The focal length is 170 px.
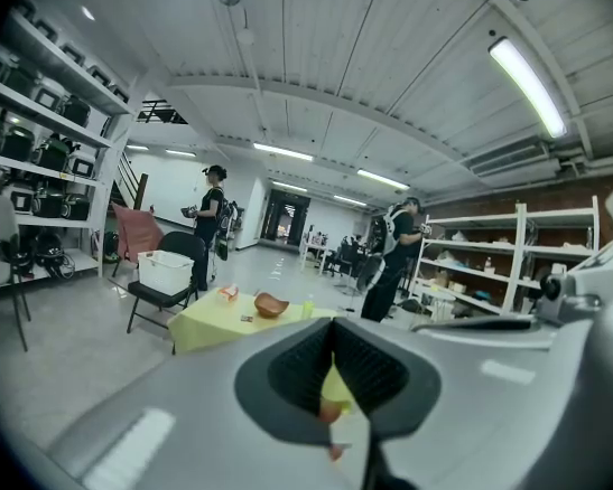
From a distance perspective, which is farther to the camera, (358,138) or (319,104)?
(358,138)

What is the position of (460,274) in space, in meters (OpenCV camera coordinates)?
(2.710, 0.590, 2.286)

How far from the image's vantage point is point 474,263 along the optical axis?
210.8 centimetres

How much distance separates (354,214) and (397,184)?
212.8cm

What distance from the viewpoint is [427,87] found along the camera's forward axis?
111.2 centimetres

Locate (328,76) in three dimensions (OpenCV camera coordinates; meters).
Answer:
(0.201, -2.013, 1.455)

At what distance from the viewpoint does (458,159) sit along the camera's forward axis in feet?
6.037

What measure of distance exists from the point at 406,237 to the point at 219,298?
1690 mm

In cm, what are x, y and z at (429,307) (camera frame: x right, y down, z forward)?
(219.7, 118.4, 250.9)

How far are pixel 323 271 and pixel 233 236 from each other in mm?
2752

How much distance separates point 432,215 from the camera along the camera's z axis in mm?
3619

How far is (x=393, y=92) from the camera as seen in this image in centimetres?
137.8

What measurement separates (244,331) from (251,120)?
348.7 centimetres

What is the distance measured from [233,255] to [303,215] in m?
2.357

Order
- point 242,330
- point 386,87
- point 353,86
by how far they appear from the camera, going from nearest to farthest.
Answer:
point 242,330, point 386,87, point 353,86

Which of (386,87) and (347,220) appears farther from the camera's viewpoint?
(347,220)

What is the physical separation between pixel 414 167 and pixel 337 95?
7.213ft

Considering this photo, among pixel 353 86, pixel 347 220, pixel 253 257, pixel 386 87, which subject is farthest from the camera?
pixel 347 220

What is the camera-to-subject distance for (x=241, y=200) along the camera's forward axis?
4.827 metres

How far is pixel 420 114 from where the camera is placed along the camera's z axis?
153.0cm

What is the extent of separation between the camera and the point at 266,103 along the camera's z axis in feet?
7.104

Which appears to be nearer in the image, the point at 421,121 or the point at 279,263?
the point at 421,121

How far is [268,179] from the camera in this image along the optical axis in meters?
5.333
